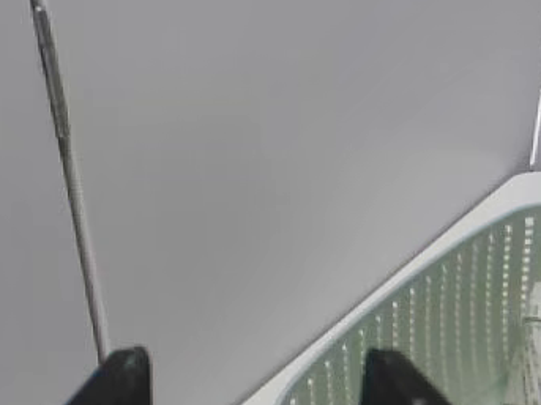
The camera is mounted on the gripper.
Q: Find the depth of the point at 481,240. Give it in inches.
A: I'd say 14.0 in.
Q: Find the depth of the point at 57,377. Give it in inches.
A: I'd say 11.5 in.
Q: Find the depth of the point at 256,222. Give it in inches.
A: I'd say 14.1 in.
Q: Find the depth of the point at 264,51. Give it in inches.
A: I'd say 12.7 in.
Q: Find the depth of the point at 208,90. Give it in inches.
A: I'd say 12.0 in.
Q: Find the depth of the point at 26,394. Give it in inches.
A: I'd say 11.1 in.
Q: What's the length of the vector from the point at 256,222 to the point at 481,240 (inches)?
A: Approximately 4.0 in.
